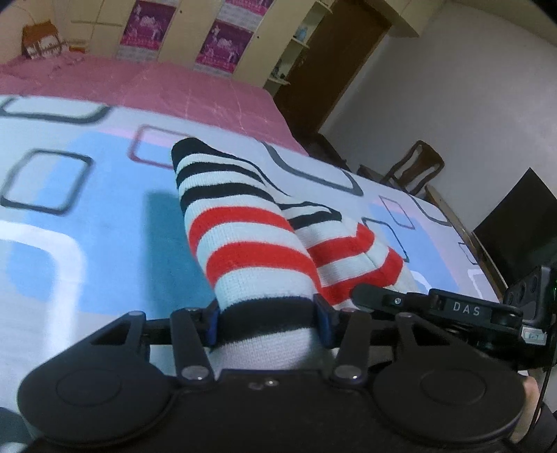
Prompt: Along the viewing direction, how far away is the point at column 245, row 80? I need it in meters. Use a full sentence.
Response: Along the camera's viewing axis, the point at column 245, row 80 is 2.210 m out.

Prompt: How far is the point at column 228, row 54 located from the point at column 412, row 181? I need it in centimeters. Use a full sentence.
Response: From the point at column 228, row 54 to the point at column 412, row 181 it is 210.4 cm.

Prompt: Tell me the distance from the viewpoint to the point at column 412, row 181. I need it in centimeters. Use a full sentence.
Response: In camera coordinates, the point at column 412, row 181 has a depth of 219.3 cm.

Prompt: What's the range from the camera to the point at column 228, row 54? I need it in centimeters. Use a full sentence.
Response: The distance between the lens and the point at column 228, row 54 is 194.9 cm.

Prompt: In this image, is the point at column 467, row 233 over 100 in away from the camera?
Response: no

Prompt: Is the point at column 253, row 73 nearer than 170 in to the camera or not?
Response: yes

